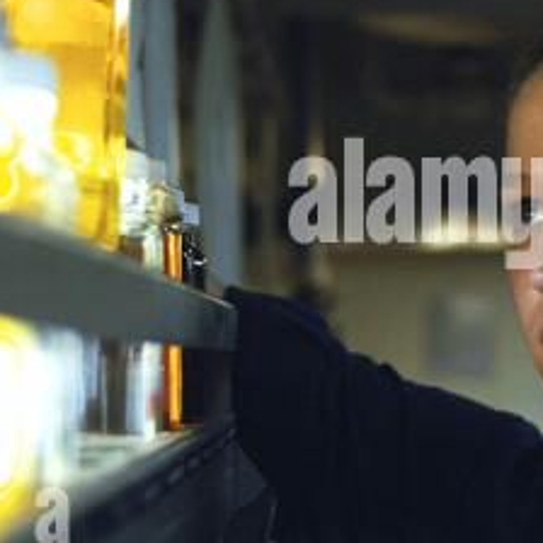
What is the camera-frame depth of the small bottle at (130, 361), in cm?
55.3
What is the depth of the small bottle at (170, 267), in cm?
59.5
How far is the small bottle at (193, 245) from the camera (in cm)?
64.3
